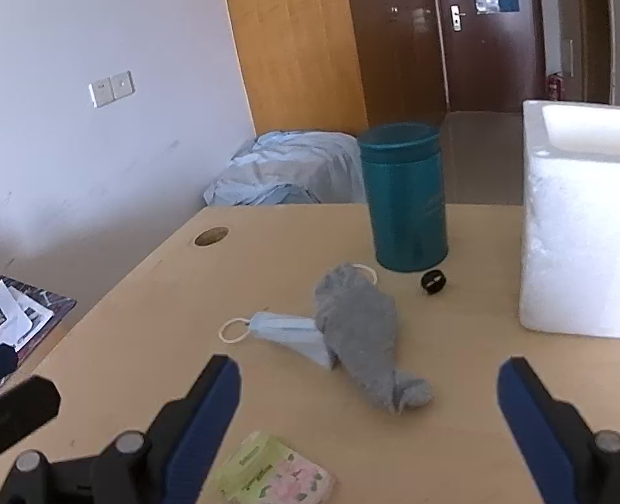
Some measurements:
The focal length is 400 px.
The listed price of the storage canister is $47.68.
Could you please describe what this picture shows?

A gripper is held over a light wooden table with a grey cloth item lying on a face mask, a teal canister, a small black ring, a floral packet and a white foam box, with a room and doors behind.

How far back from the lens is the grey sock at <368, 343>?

29.4 cm

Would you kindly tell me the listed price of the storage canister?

The listed price of the storage canister is $47.68.

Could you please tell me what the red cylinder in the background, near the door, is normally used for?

Putting out fires

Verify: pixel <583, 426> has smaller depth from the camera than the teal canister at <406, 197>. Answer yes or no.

yes

